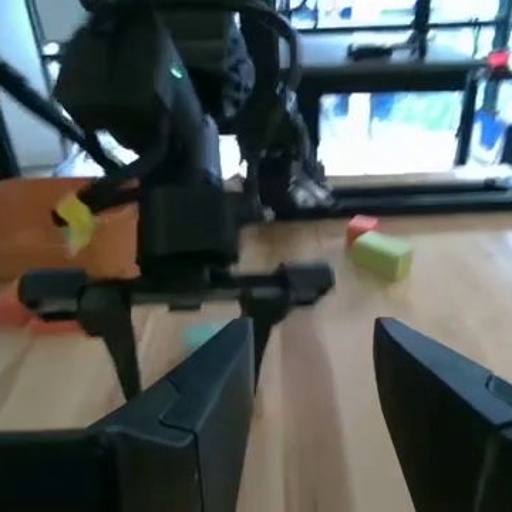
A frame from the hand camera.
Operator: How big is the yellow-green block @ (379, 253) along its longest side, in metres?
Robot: ~0.066 meters
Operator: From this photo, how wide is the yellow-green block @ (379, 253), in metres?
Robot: ~0.044 meters
